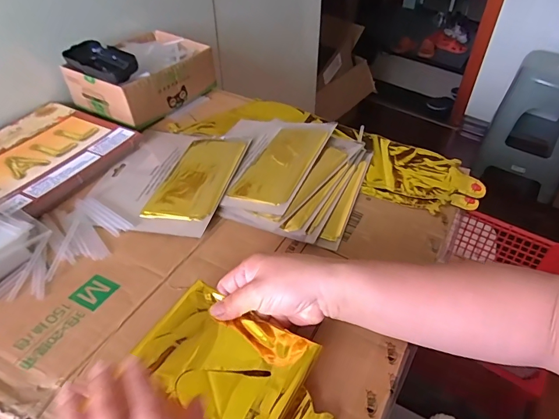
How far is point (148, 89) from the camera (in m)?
0.59
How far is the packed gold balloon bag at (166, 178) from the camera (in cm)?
51.1
